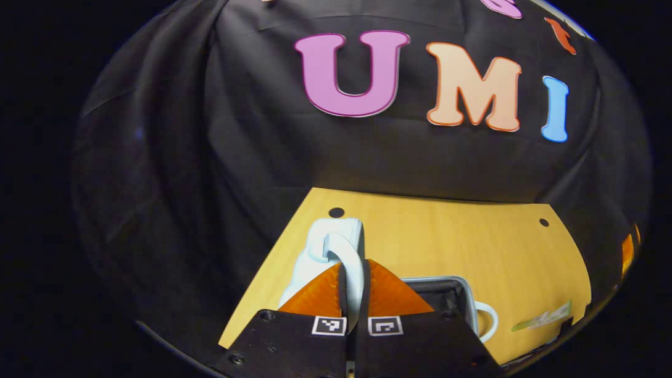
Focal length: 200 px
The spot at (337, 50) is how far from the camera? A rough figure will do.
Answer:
Around 422mm
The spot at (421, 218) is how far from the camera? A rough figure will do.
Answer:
Around 569mm
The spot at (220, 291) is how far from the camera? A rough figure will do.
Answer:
Around 667mm
